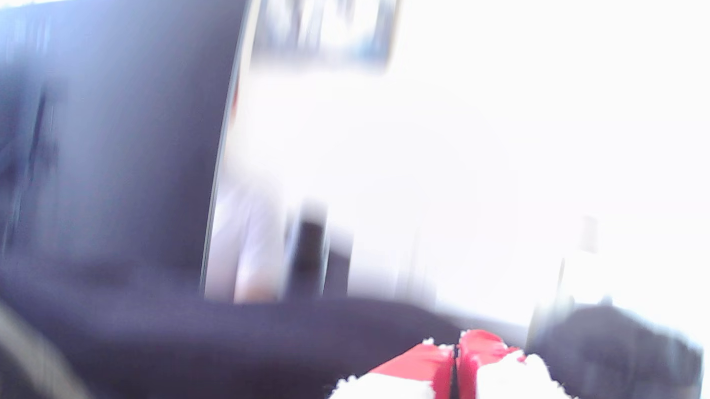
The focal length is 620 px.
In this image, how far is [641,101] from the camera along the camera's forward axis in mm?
1045

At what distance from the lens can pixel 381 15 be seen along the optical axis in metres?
1.07

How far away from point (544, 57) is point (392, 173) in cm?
35.0

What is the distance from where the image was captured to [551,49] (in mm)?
1055

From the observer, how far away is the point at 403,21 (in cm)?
106.9

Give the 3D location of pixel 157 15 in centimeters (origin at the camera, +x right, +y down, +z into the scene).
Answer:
(-23.5, -21.7, 65.4)

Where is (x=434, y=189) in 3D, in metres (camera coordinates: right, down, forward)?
(0.135, -0.017, 1.056)

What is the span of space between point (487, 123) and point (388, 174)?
0.641ft

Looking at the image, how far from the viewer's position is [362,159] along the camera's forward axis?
41.81 inches

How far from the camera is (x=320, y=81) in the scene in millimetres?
1070

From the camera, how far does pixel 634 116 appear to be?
1.04 m

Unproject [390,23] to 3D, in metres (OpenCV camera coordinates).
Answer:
(0.060, -0.317, 1.070)

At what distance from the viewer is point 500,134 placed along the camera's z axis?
3.462 ft

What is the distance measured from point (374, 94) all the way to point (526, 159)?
289 mm

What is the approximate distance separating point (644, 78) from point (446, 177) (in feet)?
1.43

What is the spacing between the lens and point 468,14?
1.06 metres

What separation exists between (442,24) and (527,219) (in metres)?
0.38

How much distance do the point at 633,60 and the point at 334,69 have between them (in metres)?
0.56
